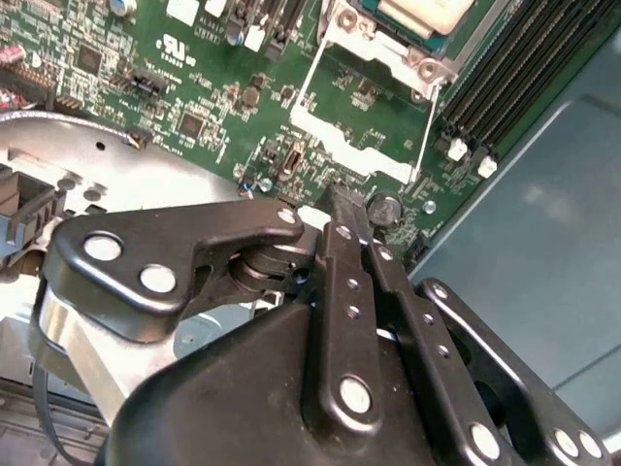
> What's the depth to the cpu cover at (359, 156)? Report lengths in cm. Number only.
22.0
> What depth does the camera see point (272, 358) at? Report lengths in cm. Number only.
6.9
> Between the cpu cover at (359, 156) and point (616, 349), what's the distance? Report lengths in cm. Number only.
14.5
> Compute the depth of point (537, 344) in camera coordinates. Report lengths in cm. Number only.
15.1
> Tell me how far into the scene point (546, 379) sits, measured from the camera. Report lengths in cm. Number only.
14.1
